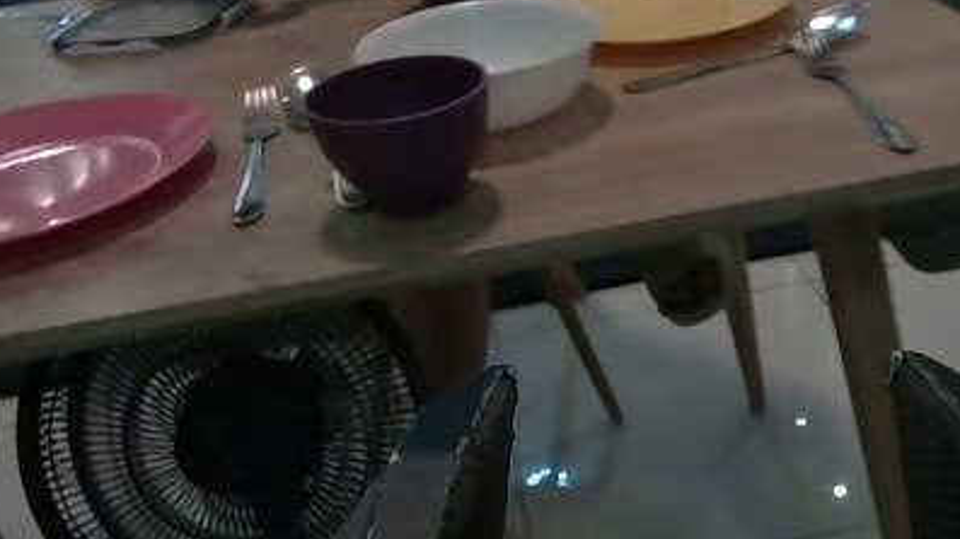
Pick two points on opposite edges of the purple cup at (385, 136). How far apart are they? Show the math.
True size ≈ 8.6 cm
Opposite edges: (315, 136), (482, 136)
Size in pixels = 482 − 315 = 167 px
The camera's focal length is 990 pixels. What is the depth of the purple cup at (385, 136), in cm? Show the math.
Distance = focal length × true size ÷ size in pixels = 990 × 8.6 ÷ 167 = 51.0 cm
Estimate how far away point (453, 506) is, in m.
0.083
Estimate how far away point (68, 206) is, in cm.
59.6
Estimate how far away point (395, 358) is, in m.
0.818
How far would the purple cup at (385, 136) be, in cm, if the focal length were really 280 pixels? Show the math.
Distance = focal length × true size ÷ size in pixels = 280 × 8.6 ÷ 167 = 14.4 cm
